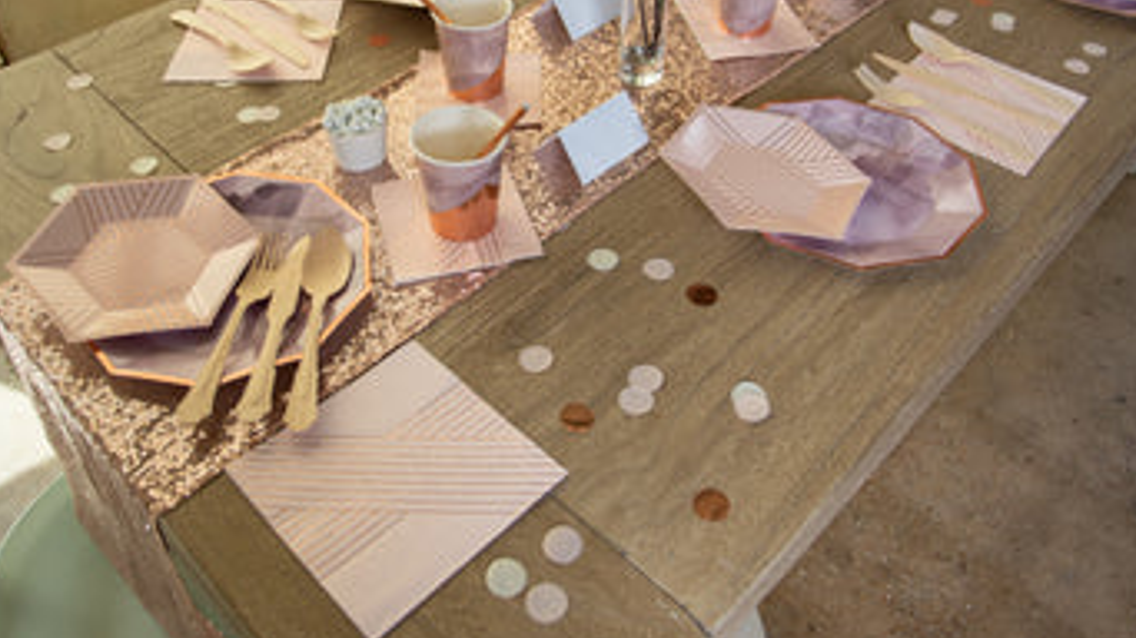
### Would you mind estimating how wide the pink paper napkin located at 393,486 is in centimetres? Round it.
16

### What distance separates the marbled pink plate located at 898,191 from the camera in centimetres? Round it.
87

